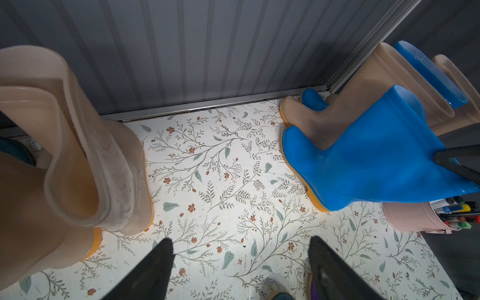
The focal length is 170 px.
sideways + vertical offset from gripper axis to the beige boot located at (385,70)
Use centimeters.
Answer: right by 27.4 centimeters, up by 7.0 centimeters
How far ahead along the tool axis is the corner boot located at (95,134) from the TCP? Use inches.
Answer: about 2.8 inches
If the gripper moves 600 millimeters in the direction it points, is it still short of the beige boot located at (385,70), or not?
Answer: nope
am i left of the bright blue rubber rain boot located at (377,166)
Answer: yep
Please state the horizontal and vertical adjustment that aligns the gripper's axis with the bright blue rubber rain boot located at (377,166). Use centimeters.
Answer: right by 24.0 centimeters, down by 6.8 centimeters
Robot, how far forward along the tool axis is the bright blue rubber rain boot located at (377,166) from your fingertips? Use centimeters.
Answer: about 18.6 centimeters
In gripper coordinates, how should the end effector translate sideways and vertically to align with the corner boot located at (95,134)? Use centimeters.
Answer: left by 12.4 centimeters, up by 3.3 centimeters
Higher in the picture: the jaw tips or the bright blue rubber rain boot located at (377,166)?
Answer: the bright blue rubber rain boot located at (377,166)
